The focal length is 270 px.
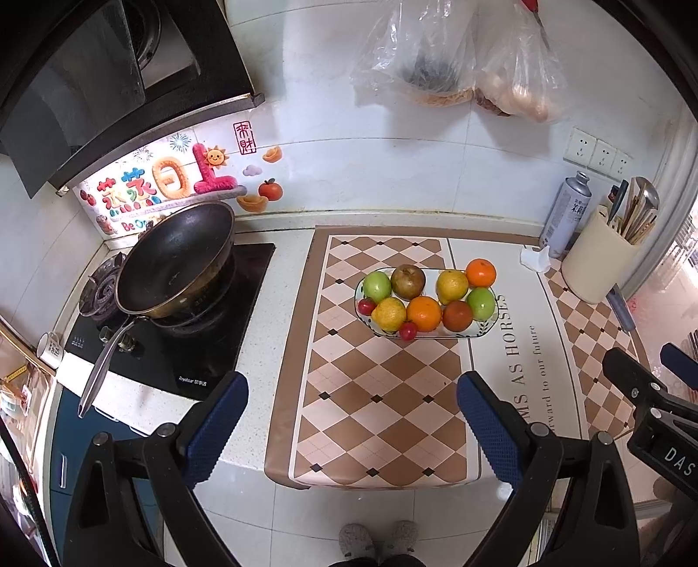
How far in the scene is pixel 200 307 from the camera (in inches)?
18.06

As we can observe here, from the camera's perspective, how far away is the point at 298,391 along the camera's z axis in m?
0.42

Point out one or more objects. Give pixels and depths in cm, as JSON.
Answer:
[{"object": "brown apple", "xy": [408, 281], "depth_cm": 47.1}, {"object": "oval plate", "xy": [484, 327], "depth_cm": 44.7}, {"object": "black wok", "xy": [174, 261], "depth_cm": 54.0}]

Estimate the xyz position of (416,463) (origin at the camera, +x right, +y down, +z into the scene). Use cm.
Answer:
(9.9, 25.2, 33.9)

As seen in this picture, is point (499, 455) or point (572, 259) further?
point (572, 259)

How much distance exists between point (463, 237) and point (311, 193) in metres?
0.40

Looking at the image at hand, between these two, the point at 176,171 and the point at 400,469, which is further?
the point at 176,171

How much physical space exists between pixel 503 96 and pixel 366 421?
59.2 centimetres

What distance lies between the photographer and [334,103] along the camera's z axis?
16.73 inches

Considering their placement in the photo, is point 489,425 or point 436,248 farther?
point 436,248

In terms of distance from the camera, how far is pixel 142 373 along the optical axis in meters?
0.44

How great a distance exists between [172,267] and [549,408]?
855 millimetres

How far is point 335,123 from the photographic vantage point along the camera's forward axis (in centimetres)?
46.1

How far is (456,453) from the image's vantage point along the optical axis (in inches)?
13.39

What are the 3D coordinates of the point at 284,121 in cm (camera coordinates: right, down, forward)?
(-13.8, -36.3, 45.9)

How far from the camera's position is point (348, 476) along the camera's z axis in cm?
33.4

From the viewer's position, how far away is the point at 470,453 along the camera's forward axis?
1.106 feet

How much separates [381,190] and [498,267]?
333mm
